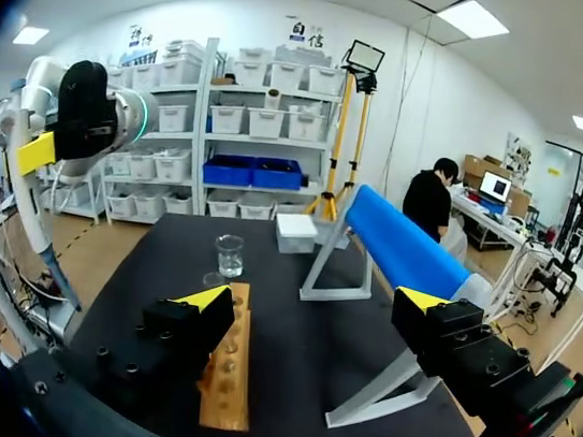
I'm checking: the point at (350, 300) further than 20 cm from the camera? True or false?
true
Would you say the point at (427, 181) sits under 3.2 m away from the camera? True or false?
true
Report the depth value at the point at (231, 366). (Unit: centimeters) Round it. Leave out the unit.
23
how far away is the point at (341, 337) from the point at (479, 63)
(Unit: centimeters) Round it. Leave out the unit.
371
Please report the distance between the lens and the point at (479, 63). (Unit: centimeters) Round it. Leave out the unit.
175
